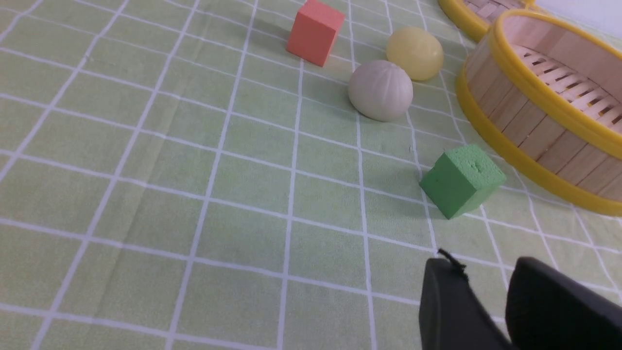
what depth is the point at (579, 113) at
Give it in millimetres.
Close to 324 mm.
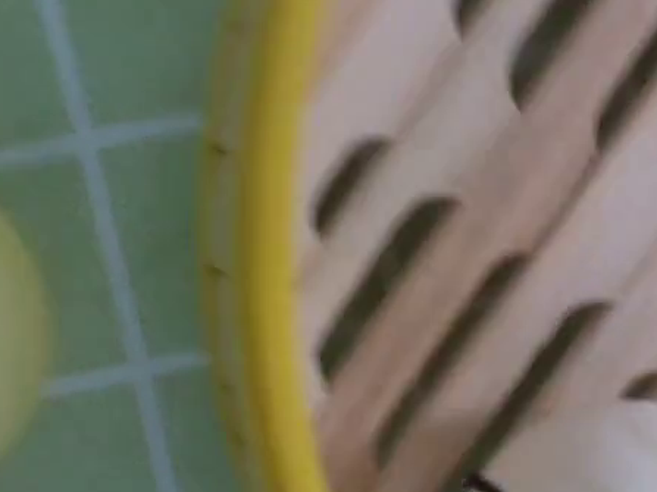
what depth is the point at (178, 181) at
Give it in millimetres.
Close to 223 mm.
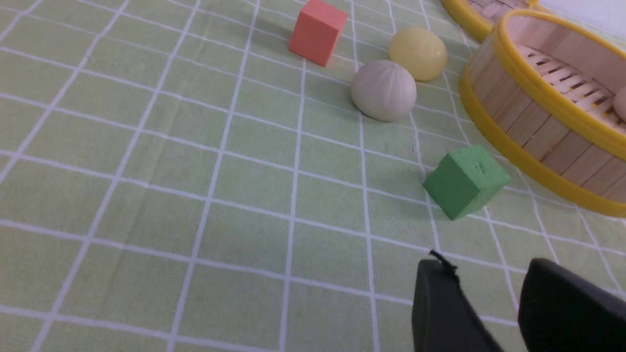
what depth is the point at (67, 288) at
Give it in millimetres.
Close to 188 mm.
